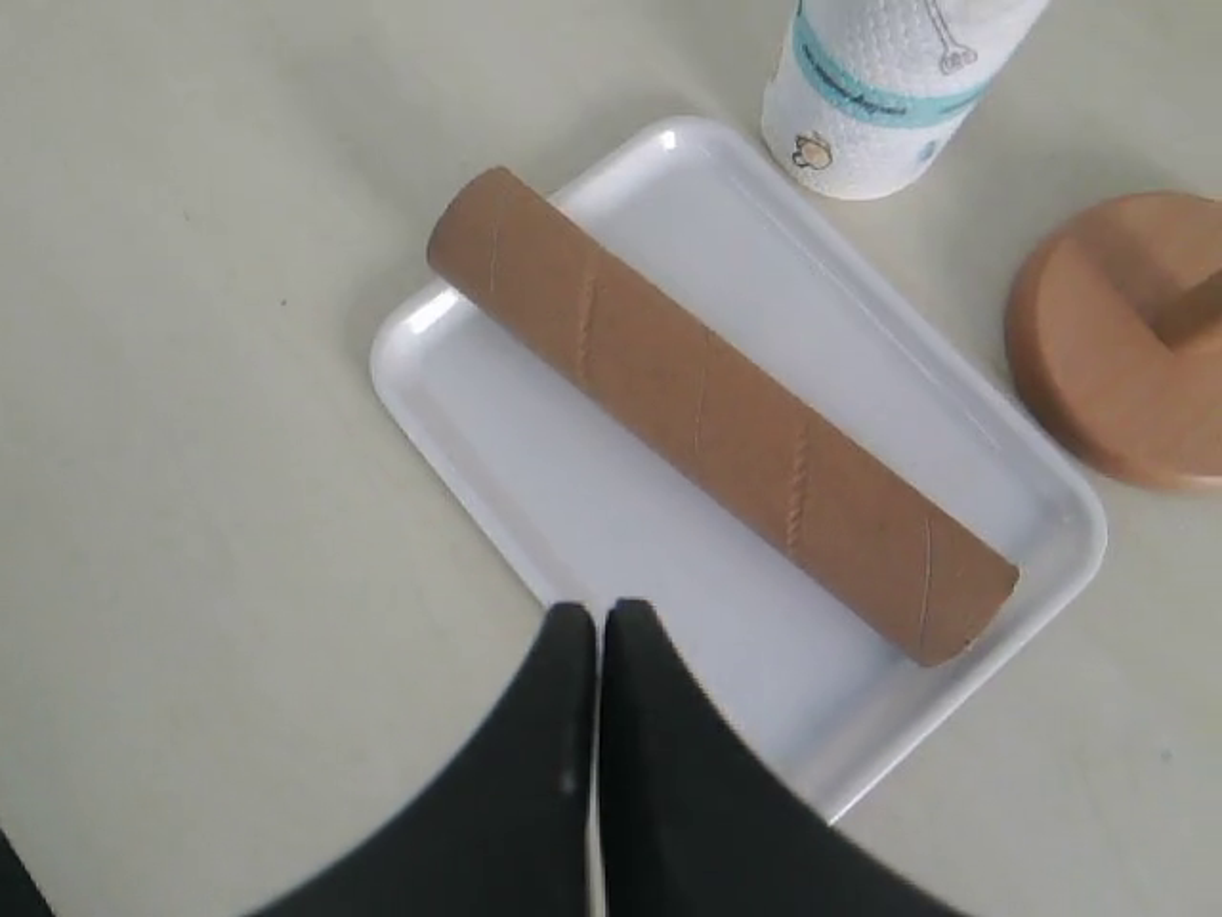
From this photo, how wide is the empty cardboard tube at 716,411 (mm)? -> 48
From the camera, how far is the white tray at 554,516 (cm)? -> 37.9
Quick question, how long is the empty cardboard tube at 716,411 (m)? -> 0.244
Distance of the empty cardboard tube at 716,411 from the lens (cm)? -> 34.1
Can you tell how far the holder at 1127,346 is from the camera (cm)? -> 38.2
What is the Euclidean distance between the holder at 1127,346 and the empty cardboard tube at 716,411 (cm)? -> 17.6
